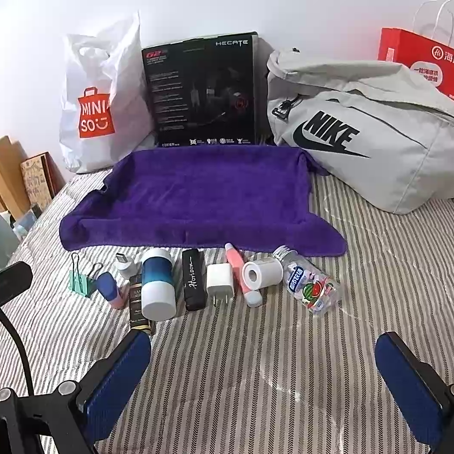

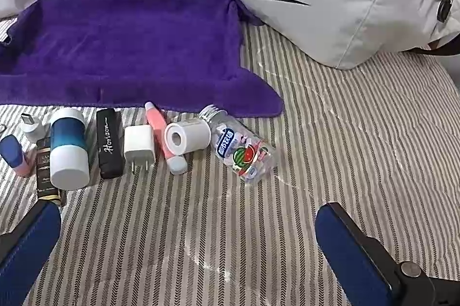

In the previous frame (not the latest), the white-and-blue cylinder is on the left.
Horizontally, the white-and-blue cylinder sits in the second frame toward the left.
